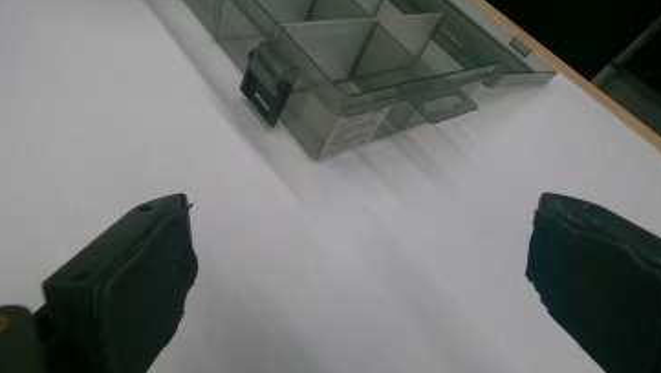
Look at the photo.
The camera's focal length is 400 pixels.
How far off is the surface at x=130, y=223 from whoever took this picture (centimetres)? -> About 7.5 centimetres.
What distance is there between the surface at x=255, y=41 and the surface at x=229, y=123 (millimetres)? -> About 41 millimetres.
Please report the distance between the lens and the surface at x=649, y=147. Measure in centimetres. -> About 33.8 centimetres.
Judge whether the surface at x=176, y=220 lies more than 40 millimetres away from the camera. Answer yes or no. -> Yes.
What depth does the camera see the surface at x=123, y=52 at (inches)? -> About 7.5 inches.
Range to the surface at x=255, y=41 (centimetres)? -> About 18.9 centimetres.
